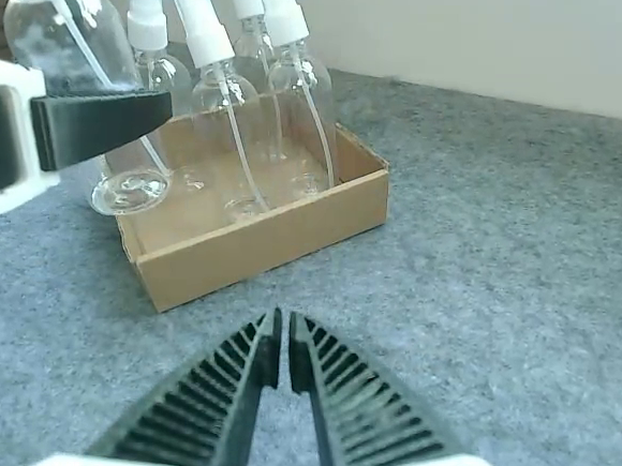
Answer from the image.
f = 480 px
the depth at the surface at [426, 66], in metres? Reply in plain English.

In this image, the depth of the surface at [426, 66] is roughly 0.456 m.

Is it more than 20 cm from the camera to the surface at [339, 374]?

No

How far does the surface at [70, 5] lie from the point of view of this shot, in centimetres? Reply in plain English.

From where the picture was taken, the surface at [70, 5] is about 17.3 cm away.

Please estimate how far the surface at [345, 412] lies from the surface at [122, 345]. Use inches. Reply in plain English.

A straight line from the surface at [345, 412] to the surface at [122, 345] would be 7.7 in long.

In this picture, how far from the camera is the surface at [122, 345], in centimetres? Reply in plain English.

From the viewpoint of this photo, the surface at [122, 345] is 25.6 cm away.

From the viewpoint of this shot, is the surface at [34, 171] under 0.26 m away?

Yes

